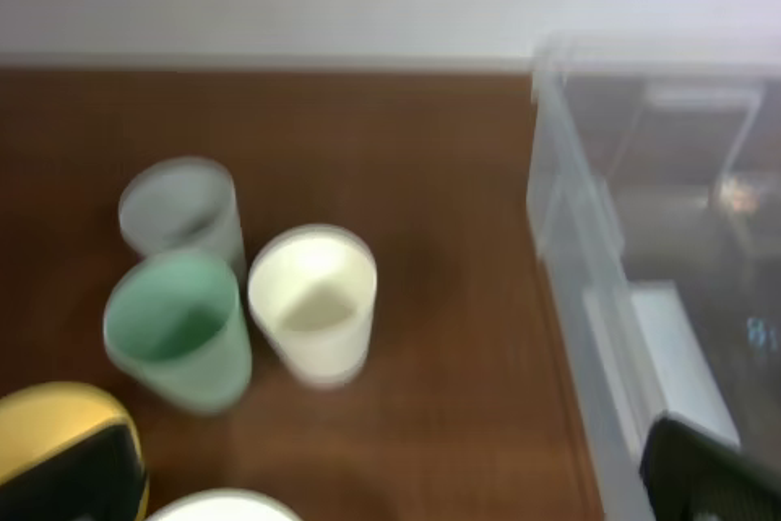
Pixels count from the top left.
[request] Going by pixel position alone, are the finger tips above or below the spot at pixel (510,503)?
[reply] above
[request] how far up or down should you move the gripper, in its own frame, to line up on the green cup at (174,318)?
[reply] down: 11.8 centimetres
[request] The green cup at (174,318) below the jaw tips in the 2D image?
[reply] no
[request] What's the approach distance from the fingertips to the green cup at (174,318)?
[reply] around 22.9 centimetres
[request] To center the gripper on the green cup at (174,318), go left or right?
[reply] left
